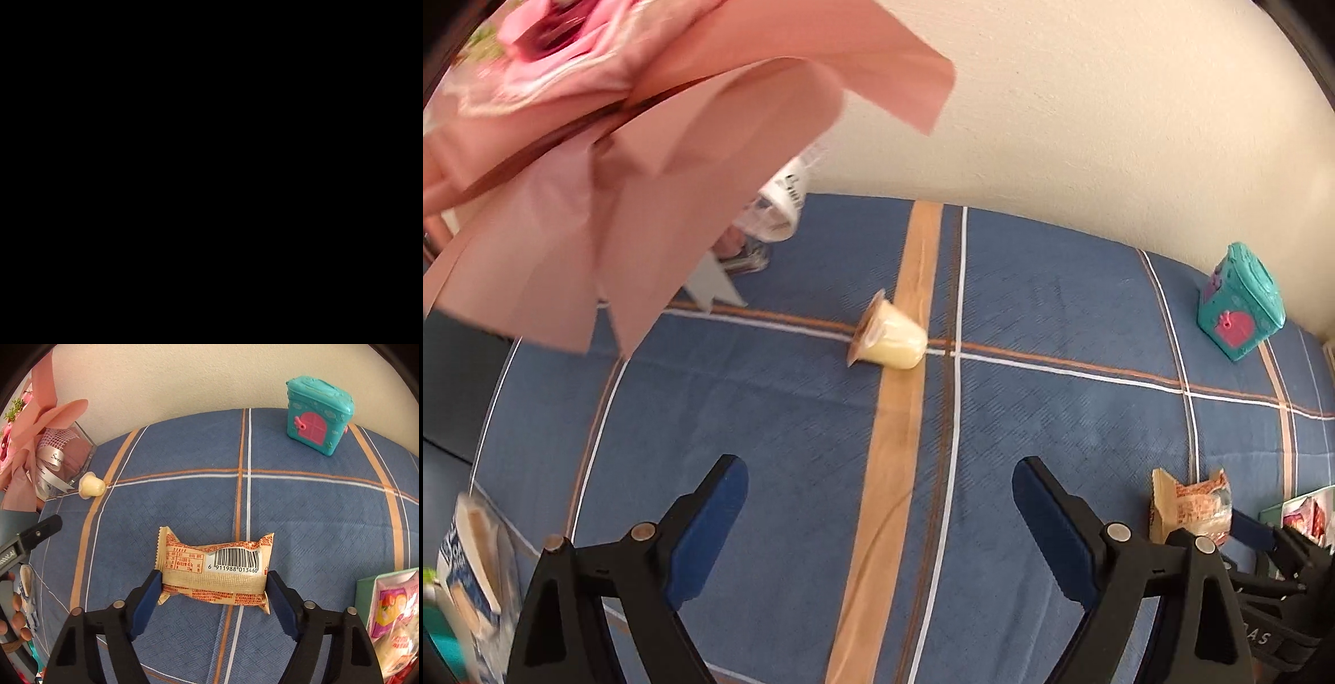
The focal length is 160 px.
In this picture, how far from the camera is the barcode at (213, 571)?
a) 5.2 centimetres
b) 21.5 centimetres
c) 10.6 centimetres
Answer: c
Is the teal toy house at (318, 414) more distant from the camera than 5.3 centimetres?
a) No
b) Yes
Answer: b
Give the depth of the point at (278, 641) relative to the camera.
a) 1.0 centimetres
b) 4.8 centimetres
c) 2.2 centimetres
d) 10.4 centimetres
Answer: d
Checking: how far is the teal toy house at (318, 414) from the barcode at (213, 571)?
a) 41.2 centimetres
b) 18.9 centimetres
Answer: b
